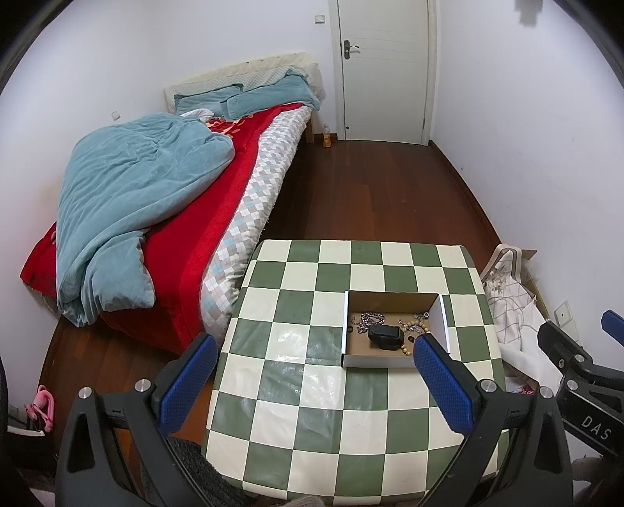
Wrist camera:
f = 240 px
Relative to the camera, is the open white cardboard box at [443, 321] farther off than the patterned cloth bag at [507, 296]? (yes/no)
No.

Guess how far the bed at [164, 203] is from the lens. Reply in plain English.
0.601 metres or so.

what depth is the black watch at [384, 335] at
Reply in plain English.
About 0.380 metres from the camera.

I need to know which of the green-and-white checkered table at [296, 390] and pixel [309, 181] is farther from the camera. Reply in plain English.
I think pixel [309, 181].

does pixel [467, 193] exceed 2.2 metres in distance from the camera
(yes/no)
No.

Estimate how far from the lens the white door at [384, 70] is. Reply in plain English.
It's 1.537 metres away.

is pixel [245, 241] further away than 0.39 metres from cam
(yes/no)
Yes.

Which one's nearer, pixel [131, 229] or pixel [400, 366]? Reply in plain English.
Pixel [400, 366] is nearer.

